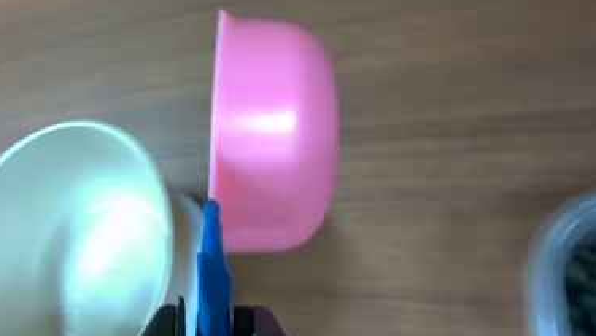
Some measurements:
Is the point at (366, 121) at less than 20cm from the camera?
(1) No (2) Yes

(1)

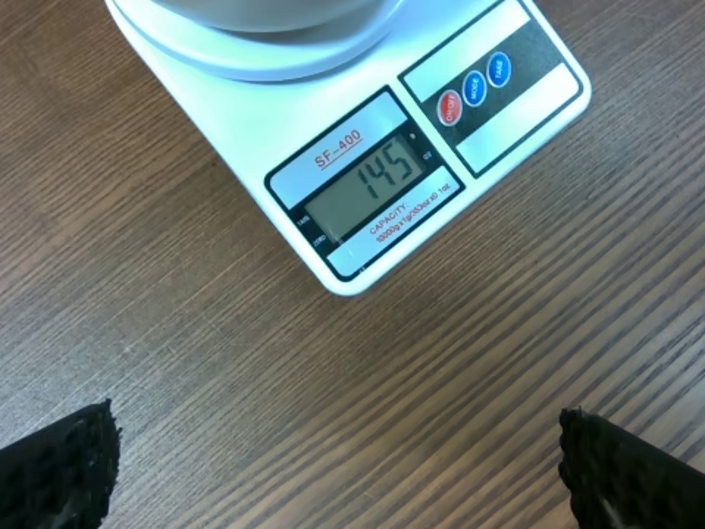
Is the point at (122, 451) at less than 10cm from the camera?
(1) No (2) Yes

(1)

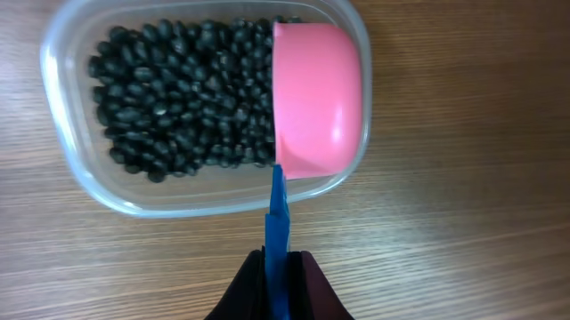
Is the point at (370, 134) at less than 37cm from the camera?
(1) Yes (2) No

(1)

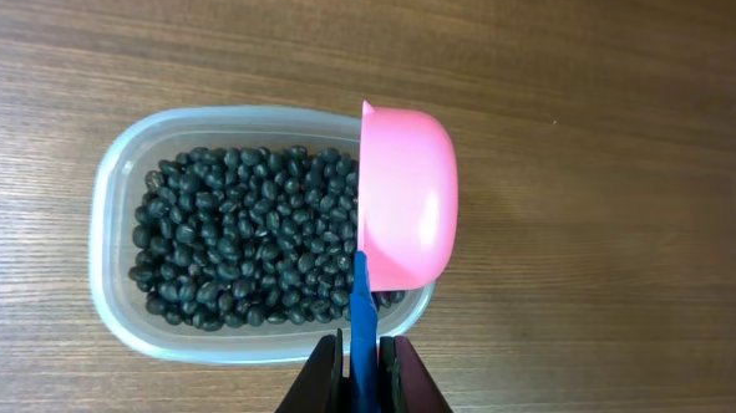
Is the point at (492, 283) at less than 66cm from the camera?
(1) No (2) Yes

(2)

